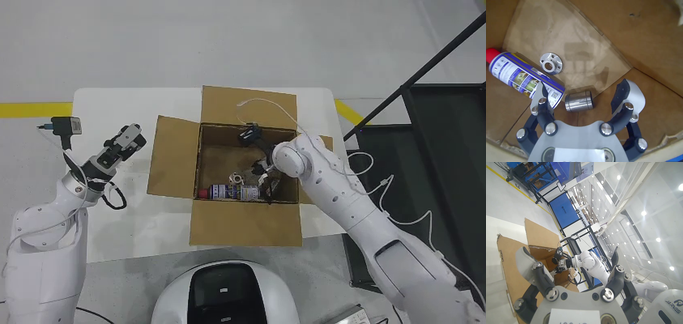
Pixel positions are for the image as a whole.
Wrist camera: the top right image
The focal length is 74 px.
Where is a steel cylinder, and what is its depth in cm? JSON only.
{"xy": [578, 101], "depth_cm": 18.3}
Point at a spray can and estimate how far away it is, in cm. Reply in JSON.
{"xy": [524, 80], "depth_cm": 14.4}
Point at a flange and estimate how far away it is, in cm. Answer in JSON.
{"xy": [551, 63], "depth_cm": 16.7}
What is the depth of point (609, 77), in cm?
19.6
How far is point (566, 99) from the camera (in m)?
0.195
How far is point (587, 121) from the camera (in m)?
0.184
